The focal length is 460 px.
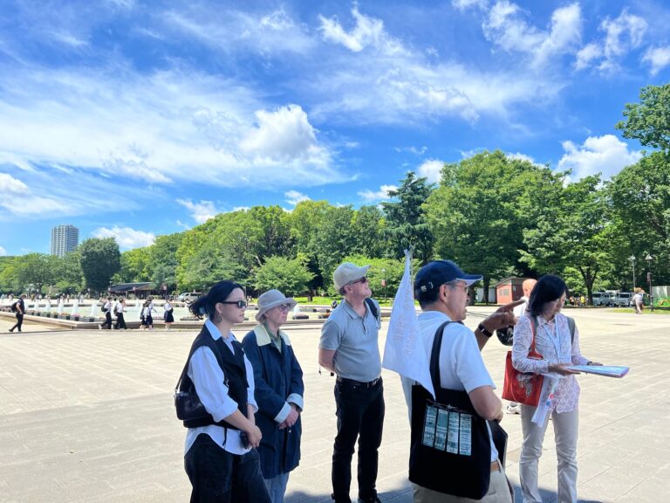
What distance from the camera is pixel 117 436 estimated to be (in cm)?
544

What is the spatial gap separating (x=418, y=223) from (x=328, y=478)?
161 ft

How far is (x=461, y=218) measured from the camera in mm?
44625

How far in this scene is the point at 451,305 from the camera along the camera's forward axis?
7.28 feet

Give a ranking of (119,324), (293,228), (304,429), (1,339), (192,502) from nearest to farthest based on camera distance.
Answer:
(192,502), (304,429), (1,339), (119,324), (293,228)

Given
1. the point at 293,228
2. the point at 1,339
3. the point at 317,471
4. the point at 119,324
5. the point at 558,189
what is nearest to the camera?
the point at 317,471

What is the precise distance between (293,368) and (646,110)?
41.0m

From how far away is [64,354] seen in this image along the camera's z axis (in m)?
12.6

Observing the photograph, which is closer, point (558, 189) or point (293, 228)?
point (558, 189)

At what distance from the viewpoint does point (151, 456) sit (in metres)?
4.78

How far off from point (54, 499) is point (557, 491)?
13.3 ft

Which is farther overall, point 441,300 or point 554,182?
point 554,182

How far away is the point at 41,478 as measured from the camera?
4.20m

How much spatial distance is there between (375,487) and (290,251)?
206ft

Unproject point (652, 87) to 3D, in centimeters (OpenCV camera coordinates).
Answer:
(2380, -1227, 3475)

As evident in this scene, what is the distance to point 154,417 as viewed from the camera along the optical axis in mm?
6230

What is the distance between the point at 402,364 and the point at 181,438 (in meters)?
4.28

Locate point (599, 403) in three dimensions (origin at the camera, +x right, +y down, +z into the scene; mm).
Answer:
(3904, 2245, 6828)

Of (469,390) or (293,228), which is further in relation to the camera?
(293,228)

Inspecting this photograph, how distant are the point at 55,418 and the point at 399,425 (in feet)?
15.0

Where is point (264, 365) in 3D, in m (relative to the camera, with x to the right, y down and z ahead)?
(-0.47, 0.76, 3.08)

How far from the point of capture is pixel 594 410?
21.1 feet

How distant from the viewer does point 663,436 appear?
532cm
